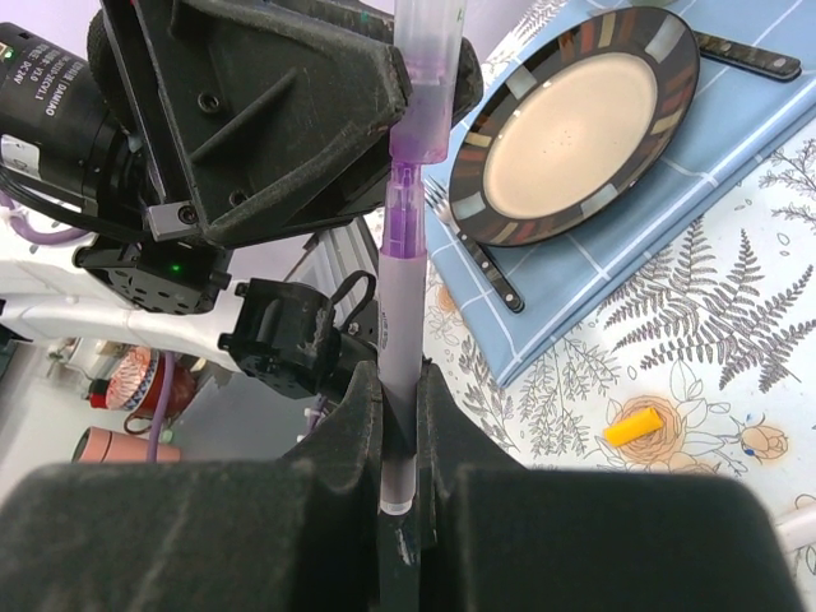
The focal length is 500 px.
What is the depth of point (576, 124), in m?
0.414
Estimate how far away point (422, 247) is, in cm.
11.0
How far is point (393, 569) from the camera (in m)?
0.373
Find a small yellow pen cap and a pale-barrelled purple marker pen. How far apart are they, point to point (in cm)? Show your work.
Small yellow pen cap: pixel (644, 421), depth: about 28.0 cm
Pale-barrelled purple marker pen: pixel (426, 24), depth: about 8.8 cm
Gap in the image plane: about 17.2 cm
Depth gap = 28.0 - 8.8 = 19.2 cm
Total distance = sqrt(gap in the image plane^2 + depth gap^2) = sqrt(17.2^2 + 19.2^2) = 25.8 cm
